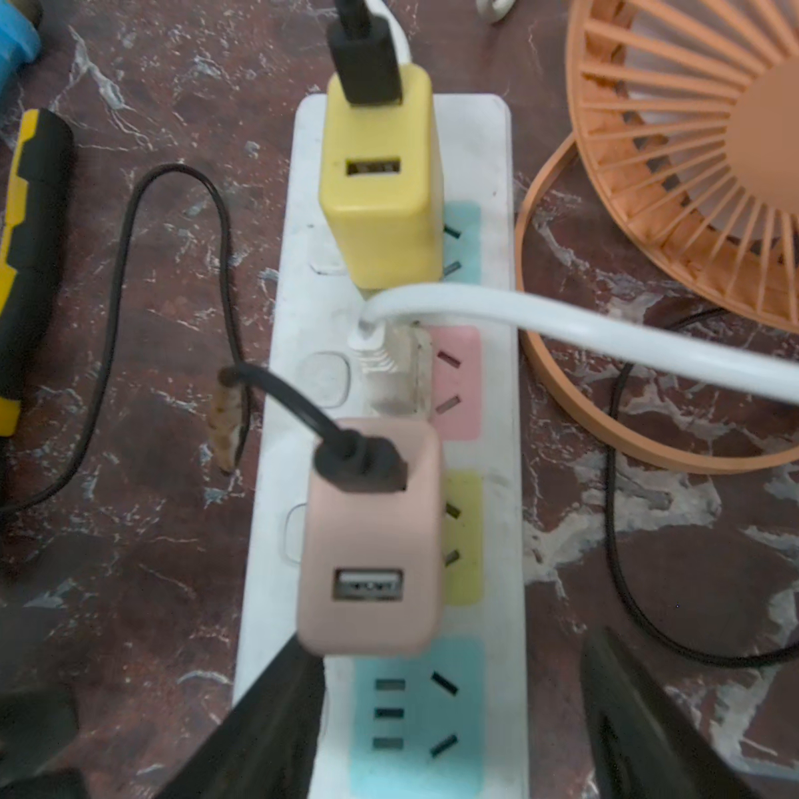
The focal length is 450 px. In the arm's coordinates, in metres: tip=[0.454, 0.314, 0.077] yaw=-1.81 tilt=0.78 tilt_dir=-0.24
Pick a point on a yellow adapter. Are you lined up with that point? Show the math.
Yellow adapter: pixel (381, 201)
Where the gripper would land if lowered vertically: (455, 629)
Offset right in the image ≈ -0.016 m
Offset up in the image ≈ 0.088 m
Image right, in the arm's axes = (cos(yaw), sin(yaw)) = (cos(-1.81), sin(-1.81)) = (-0.237, -0.972)
Image up, in the arm's axes = (-sin(yaw), cos(yaw)) = (0.972, -0.237)
Move = offset right × image right + offset up × image up = -0.016 × (-0.237, -0.972) + 0.088 × (0.972, -0.237) = (0.089, -0.005) m
Target = tip + move = (0.454, 0.314) + (0.089, -0.005) = (0.543, 0.309) m
Length of the move = √(0.089² + (-0.005)²) = 0.089 m
Lined up (within 0.02 m)? 0.089 ≥ 0.02, so no
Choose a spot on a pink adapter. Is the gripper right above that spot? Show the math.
Pink adapter: pixel (371, 547)
Where the gripper would land if lowered vertically: (455, 629)
Offset right in the image ≈ -0.015 m
Offset up in the image ≈ 0.019 m
Image right, in the arm's axes = (cos(yaw), sin(yaw)) = (cos(-1.81), sin(-1.81)) = (-0.237, -0.972)
Image up, in the arm's axes = (-sin(yaw), cos(yaw)) = (0.972, -0.237)
Move = offset right × image right + offset up × image up = -0.015 × (-0.237, -0.972) + 0.019 × (0.972, -0.237) = (0.022, 0.010) m
Target = tip + move = (0.454, 0.314) + (0.022, 0.010) = (0.476, 0.324) m
Length of the move = √(0.022² + 0.010²) = 0.024 m
Lined up (within 0.02 m)? 0.024 ≥ 0.02, so no
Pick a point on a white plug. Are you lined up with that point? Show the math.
White plug: pixel (388, 359)
Where the gripper would land if lowered vertically: (455, 629)
Offset right in the image ≈ -0.015 m
Offset up in the image ≈ 0.059 m
Image right, in the arm's axes = (cos(yaw), sin(yaw)) = (cos(-1.81), sin(-1.81)) = (-0.237, -0.972)
Image up, in the arm's axes = (-sin(yaw), cos(yaw)) = (0.972, -0.237)
Move = offset right × image right + offset up × image up = -0.015 × (-0.237, -0.972) + 0.059 × (0.972, -0.237) = (0.061, 0.001) m
Target = tip + move = (0.454, 0.314) + (0.061, 0.001) = (0.515, 0.315) m
Length of the move = √(0.061² + 0.001²) = 0.061 m
Lined up (within 0.02 m)? 0.061 ≥ 0.02, so no
